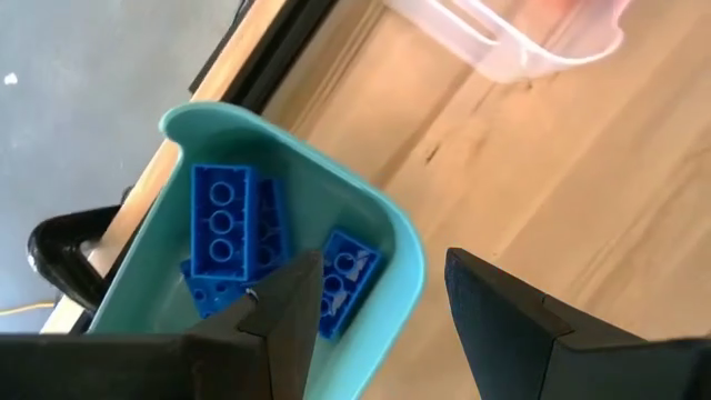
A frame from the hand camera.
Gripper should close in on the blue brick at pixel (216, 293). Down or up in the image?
down
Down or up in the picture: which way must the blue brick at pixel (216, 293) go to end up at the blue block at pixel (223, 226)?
up
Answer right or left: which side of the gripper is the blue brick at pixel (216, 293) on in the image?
left
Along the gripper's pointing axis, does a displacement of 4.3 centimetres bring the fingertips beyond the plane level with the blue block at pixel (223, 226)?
no
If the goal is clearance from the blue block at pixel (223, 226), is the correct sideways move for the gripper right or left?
right
